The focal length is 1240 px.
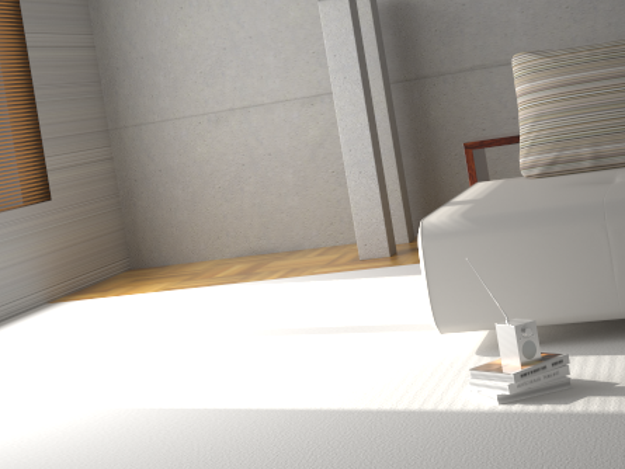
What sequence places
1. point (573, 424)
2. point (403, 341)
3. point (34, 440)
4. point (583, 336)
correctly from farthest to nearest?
point (403, 341), point (583, 336), point (34, 440), point (573, 424)

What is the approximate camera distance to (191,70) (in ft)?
30.0

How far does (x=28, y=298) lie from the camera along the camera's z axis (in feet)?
26.2

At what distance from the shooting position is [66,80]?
8.83 meters

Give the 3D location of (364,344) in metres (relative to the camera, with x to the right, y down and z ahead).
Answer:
(0.21, 0.45, 5.29)

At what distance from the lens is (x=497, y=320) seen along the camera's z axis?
4.75 m

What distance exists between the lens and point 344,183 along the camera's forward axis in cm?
897

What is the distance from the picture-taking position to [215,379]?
5011mm

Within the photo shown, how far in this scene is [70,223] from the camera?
28.4 feet

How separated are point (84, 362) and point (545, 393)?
8.17ft

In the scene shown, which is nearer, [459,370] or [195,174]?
[459,370]

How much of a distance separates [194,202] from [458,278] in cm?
477

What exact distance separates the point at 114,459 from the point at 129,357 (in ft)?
5.89

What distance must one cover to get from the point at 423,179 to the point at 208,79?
174 cm

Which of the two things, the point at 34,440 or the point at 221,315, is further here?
the point at 221,315

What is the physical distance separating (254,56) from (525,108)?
133 inches

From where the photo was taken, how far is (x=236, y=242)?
9255mm

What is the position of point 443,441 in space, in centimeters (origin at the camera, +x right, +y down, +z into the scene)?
(37, 59, 371)

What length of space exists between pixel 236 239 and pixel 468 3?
2401 mm

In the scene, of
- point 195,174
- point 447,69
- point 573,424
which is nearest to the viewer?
point 573,424

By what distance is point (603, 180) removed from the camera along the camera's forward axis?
17.8 feet

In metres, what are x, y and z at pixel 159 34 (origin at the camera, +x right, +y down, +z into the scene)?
(-1.15, -1.50, 9.19)
